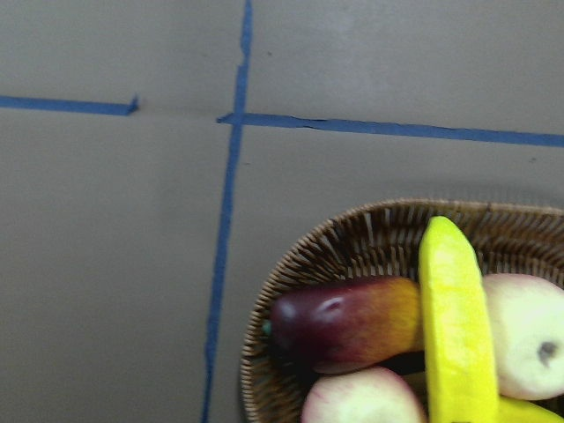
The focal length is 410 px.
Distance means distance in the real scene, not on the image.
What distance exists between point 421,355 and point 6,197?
1.147 ft

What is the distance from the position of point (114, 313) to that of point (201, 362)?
82 mm

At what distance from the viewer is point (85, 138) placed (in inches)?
13.53

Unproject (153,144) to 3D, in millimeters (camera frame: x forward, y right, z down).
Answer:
(341, -108, -55)

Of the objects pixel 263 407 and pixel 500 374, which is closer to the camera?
pixel 500 374

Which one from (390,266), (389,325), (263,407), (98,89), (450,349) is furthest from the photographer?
(98,89)

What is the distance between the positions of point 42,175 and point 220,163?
15.1 centimetres

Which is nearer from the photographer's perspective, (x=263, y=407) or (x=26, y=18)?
(x=263, y=407)

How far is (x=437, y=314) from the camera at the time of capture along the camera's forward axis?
240 mm

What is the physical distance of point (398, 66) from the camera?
1.114 feet

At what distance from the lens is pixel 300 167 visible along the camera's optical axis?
336mm

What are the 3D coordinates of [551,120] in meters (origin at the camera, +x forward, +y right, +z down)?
(0.332, 0.219, -0.074)

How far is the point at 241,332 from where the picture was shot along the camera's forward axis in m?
0.327

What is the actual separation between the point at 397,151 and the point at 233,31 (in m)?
0.172

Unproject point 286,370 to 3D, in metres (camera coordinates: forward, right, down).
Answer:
(0.306, 0.003, 0.120)

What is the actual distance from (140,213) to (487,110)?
0.299 meters

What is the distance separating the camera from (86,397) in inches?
12.88

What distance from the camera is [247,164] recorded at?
33.7cm

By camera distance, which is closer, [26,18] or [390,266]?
[390,266]

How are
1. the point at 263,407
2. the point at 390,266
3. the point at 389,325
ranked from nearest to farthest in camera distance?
the point at 389,325 < the point at 263,407 < the point at 390,266

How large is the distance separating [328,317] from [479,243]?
0.445ft

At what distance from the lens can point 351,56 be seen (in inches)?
13.45

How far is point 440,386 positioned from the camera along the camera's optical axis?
224mm
